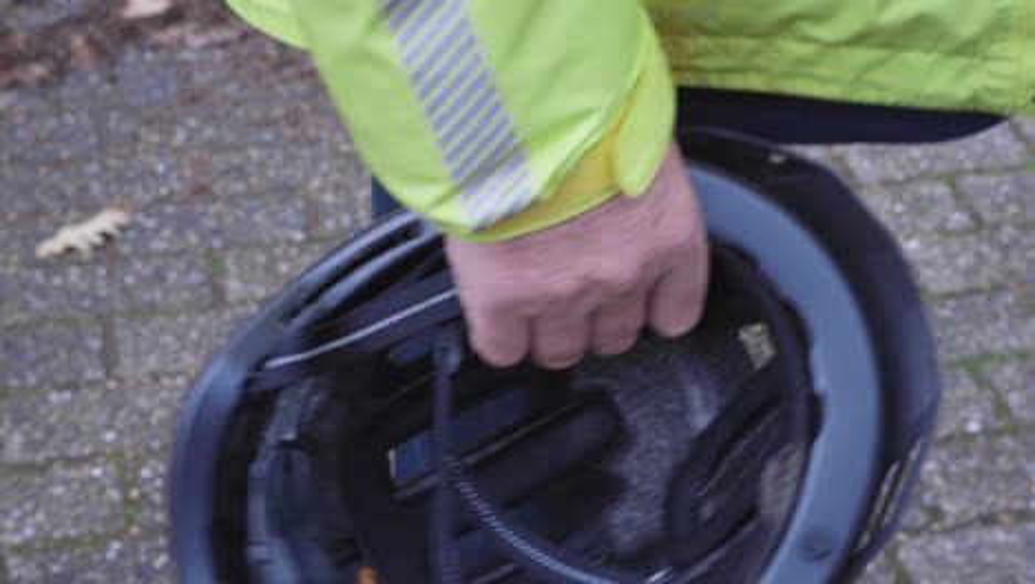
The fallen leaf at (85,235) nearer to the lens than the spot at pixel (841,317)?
nope
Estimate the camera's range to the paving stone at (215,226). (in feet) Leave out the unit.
6.5
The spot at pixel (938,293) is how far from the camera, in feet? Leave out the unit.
6.1
